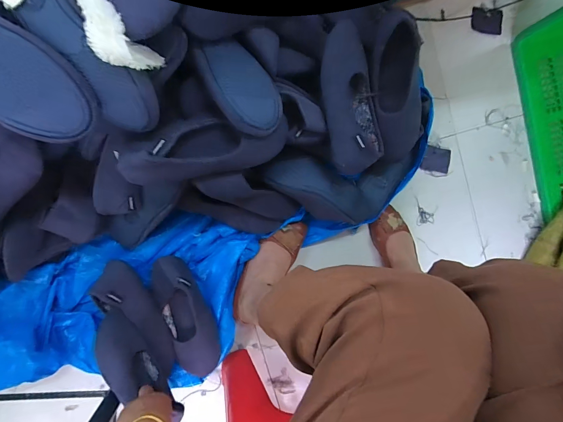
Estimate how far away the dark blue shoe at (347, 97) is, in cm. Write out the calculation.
Edges: (334, 25), (361, 172)
True span across the line of sight ≈ 27.3 cm
Span in the image = √((361 − 334)² + (172 − 25)²) = 149 px
Focal length ≈ 300 px
Depth = focal length × true span ÷ span in the image = 300 × 27.3 ÷ 149 = 55.0 cm
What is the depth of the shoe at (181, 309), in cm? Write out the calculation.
Edges: (165, 256), (207, 376)
True span across the line of sight ≈ 25.4 cm
Span in the image = √((207 − 165)² + (376 − 256)²) = 127 px
Depth = focal length × true span ÷ span in the image = 300 × 25.4 ÷ 127 = 60.0 cm
